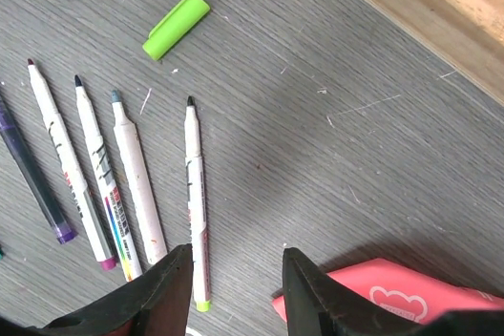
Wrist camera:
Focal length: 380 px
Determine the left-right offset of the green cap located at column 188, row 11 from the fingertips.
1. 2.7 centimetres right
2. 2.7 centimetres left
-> 2. 2.7 centimetres left
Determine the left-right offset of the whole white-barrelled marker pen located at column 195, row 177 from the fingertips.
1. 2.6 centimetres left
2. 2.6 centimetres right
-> 1. 2.6 centimetres left
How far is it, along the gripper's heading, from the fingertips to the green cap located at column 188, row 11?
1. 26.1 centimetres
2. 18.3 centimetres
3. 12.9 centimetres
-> 3. 12.9 centimetres
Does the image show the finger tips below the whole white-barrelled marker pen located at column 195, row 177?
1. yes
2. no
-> 1. yes
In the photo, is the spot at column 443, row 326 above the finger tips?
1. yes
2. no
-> 2. no
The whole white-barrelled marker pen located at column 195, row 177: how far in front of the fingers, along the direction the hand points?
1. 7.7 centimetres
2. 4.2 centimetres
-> 1. 7.7 centimetres
